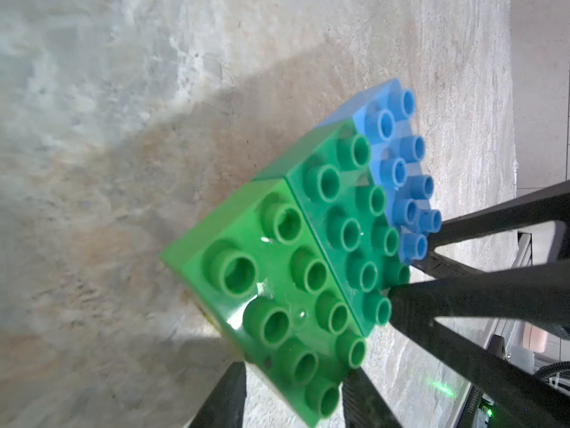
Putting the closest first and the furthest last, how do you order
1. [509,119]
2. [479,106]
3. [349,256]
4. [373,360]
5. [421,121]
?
1. [349,256]
2. [373,360]
3. [421,121]
4. [479,106]
5. [509,119]

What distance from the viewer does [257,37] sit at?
96mm

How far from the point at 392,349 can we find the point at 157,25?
18.9 centimetres

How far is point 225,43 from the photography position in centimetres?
8.9

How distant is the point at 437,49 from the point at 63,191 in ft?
0.757

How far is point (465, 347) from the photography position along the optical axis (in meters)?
0.099

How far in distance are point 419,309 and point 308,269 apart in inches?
2.41

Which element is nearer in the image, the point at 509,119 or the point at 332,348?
the point at 332,348

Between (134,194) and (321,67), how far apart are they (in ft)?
0.294

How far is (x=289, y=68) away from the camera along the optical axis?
0.104m

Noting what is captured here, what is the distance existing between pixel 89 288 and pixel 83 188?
0.024 metres

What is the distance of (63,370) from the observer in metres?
0.066

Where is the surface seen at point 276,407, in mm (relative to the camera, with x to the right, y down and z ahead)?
(-3, 77, 106)

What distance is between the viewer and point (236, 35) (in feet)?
0.299

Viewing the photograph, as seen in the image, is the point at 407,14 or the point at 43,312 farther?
the point at 407,14

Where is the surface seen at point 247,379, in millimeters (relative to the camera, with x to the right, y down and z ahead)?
(-14, 60, 97)

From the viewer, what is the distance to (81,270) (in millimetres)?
68

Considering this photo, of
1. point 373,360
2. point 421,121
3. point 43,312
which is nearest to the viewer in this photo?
point 43,312

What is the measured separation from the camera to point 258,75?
0.096m

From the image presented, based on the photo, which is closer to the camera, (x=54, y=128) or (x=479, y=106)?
(x=54, y=128)

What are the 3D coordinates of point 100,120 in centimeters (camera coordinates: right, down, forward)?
(-4.8, -2.3, 7.0)

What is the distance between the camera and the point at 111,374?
0.071 metres

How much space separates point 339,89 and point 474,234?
9.8cm
